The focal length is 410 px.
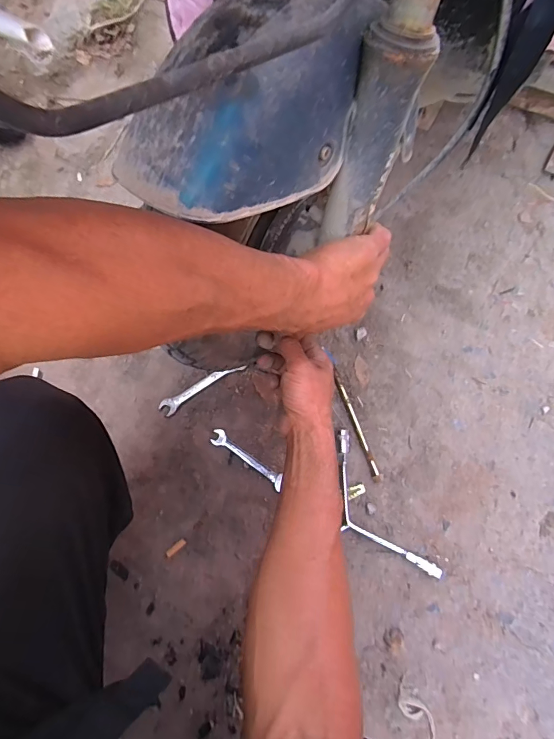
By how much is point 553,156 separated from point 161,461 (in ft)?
2.87

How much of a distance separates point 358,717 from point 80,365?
0.62 m

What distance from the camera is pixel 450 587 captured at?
0.58 metres

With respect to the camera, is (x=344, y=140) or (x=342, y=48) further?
(x=344, y=140)

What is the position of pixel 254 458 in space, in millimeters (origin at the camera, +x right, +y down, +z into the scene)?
(-35, 136, 632)

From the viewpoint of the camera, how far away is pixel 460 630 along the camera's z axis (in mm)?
564

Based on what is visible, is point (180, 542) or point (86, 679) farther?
point (180, 542)

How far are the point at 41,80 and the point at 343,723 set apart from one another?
1183mm

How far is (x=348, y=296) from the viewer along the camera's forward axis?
1.211ft

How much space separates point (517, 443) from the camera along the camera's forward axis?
62.4cm

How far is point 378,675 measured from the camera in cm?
55.3

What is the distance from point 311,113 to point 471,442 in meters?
0.53

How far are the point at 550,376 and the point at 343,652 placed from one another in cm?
54.4

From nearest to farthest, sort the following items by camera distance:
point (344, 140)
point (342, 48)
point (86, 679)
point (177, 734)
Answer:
point (342, 48) → point (344, 140) → point (86, 679) → point (177, 734)

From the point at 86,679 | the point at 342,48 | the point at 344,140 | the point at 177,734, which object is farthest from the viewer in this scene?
the point at 177,734

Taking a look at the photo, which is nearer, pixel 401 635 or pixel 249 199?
pixel 249 199

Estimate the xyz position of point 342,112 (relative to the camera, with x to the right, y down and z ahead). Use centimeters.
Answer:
(4.7, -18.4, 29.7)

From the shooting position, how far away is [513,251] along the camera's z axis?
2.340ft

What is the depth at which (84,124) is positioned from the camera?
0.445 ft

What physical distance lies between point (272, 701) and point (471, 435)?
46.5cm

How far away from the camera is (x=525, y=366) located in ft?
2.16

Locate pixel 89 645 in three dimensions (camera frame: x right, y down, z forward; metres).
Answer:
(-0.167, 0.244, 0.367)

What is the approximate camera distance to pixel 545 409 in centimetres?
63.4
